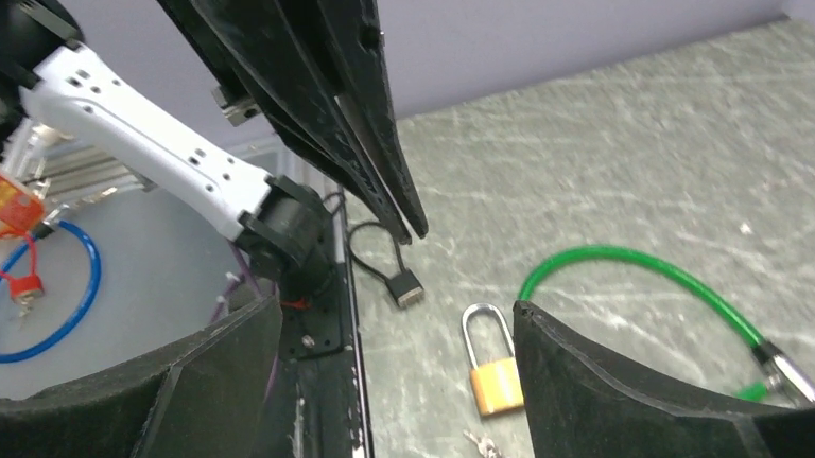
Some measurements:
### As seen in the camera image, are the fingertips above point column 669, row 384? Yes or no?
yes

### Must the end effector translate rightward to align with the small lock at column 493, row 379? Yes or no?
yes

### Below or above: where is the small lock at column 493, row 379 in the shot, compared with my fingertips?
below

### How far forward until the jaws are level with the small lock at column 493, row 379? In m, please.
0.107 metres

